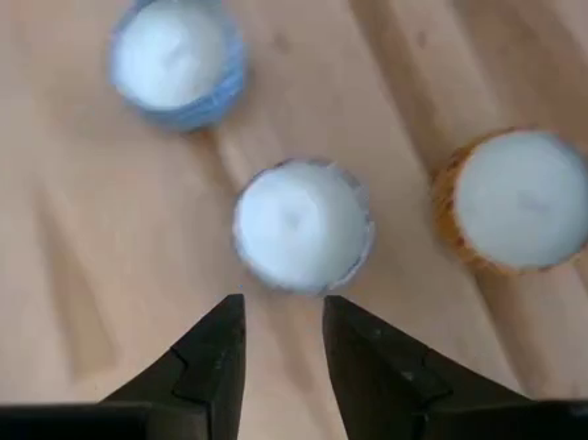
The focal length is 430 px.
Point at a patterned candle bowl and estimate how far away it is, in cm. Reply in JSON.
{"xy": [302, 227], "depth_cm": 18.2}
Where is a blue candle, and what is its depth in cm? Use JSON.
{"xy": [177, 59], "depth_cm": 19.4}
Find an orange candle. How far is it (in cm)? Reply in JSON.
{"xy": [517, 198], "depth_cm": 17.0}
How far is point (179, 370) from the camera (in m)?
0.066
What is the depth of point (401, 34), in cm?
21.2
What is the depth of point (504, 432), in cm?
4.3
